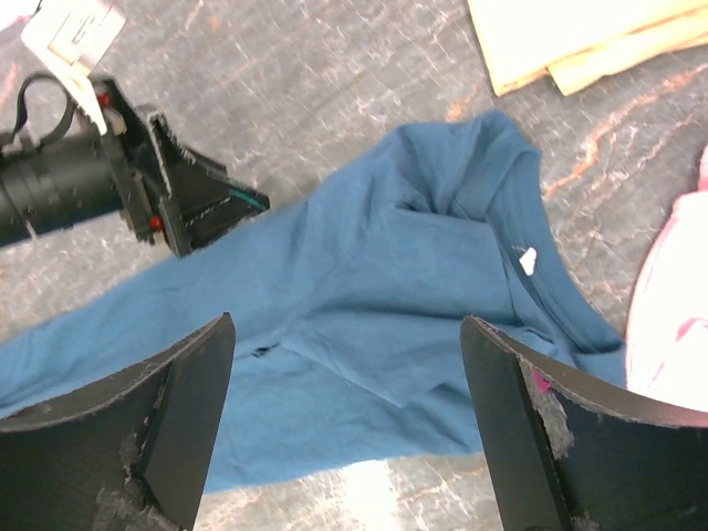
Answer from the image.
[request] How far back from the lens is pixel (x=75, y=246)?
[A] 0.884 metres
[B] 0.268 metres
[C] 0.487 metres
[D] 1.608 metres
[reply] C
[request] does pixel (x=526, y=436) sit closer to the lens than pixel (x=583, y=153) does
[A] No
[B] Yes
[reply] B
[request] Depth check: is pixel (x=313, y=363) in front of pixel (x=448, y=339) from the camera's point of view?
[A] Yes
[B] No
[reply] B
[request] Work out how far pixel (x=657, y=283) is from the camera's viewpoint.
[A] 0.305 metres
[B] 0.207 metres
[C] 0.141 metres
[D] 0.096 metres
[reply] A
[request] If I'm looking through this camera, how far away is pixel (x=574, y=74)?
[A] 0.322 metres
[B] 0.171 metres
[reply] A
[request] What is the Euclidean distance between pixel (x=583, y=153) and pixel (x=75, y=246)?
[A] 0.296 metres
[B] 0.522 metres
[C] 0.920 metres
[D] 0.168 metres
[reply] B
